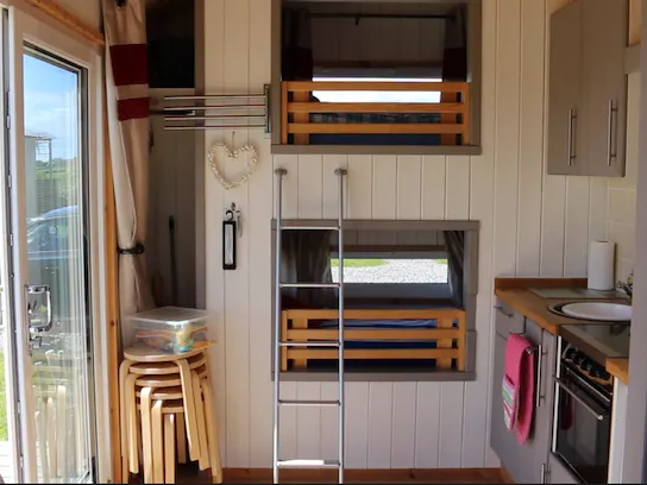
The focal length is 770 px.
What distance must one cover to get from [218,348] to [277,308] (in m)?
0.40

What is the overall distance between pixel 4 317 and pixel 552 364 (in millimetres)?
2064

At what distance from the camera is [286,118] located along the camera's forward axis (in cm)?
383

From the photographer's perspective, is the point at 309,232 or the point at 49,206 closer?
the point at 49,206

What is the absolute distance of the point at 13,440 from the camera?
2601 millimetres

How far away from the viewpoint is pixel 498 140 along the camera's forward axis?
12.7ft

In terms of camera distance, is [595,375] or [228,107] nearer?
[595,375]

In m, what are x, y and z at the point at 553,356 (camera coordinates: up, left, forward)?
(-0.45, -0.90, 3.09)

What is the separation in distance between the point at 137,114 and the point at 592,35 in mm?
2059

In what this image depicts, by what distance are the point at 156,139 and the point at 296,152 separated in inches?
32.0

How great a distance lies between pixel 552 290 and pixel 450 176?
74 cm

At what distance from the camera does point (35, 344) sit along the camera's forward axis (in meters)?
2.75

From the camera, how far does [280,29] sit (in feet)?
12.5

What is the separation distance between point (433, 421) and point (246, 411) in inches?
37.9

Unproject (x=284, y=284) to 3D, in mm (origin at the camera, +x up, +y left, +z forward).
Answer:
(-208, 191, 3806)

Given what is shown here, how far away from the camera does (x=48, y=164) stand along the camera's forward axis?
116 inches

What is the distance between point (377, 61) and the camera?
3.98 m

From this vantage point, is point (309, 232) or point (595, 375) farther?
point (309, 232)

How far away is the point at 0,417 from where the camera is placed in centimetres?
261

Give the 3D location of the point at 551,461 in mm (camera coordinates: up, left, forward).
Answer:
(-855, -886, 3055)

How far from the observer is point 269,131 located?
3.82 metres
